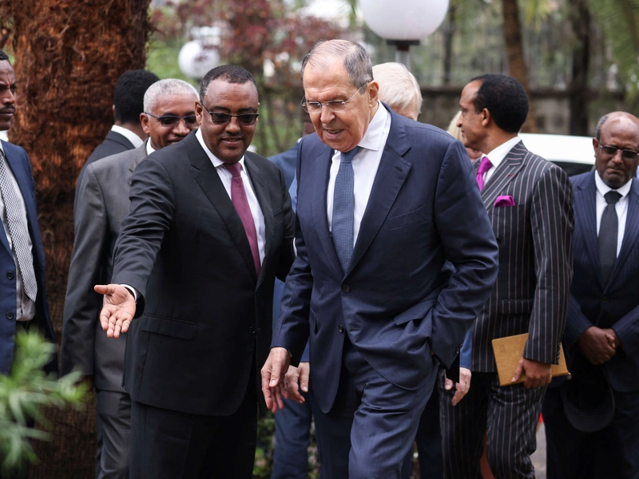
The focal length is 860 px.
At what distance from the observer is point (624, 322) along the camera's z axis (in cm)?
481

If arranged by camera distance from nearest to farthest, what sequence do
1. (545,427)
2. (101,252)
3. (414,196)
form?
(414,196)
(101,252)
(545,427)

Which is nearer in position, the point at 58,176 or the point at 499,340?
the point at 499,340

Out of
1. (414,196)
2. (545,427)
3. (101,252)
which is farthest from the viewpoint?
(545,427)

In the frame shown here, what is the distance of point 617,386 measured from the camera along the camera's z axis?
15.8ft

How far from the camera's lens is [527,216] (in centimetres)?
432

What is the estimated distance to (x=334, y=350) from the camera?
361 centimetres

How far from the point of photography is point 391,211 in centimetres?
348

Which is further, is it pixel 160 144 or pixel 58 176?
pixel 58 176

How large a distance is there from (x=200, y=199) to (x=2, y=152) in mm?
1143

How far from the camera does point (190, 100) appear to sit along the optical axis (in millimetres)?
4736

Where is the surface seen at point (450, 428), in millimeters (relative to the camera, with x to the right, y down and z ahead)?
(692, 995, 4530)

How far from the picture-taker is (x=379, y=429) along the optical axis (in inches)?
134

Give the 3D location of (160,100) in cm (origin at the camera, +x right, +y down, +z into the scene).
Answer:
(-87, -76, 470)

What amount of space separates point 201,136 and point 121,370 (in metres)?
1.30

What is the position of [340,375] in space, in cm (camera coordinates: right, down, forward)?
(9, 57, 361)

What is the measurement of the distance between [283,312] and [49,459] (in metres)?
2.42

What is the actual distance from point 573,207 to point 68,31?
10.8ft

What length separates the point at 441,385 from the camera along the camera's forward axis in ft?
15.0

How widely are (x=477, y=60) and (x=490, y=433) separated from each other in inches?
474

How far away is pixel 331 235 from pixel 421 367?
65 cm

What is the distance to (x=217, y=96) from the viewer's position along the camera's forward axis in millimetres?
3819

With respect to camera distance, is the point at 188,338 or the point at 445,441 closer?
the point at 188,338
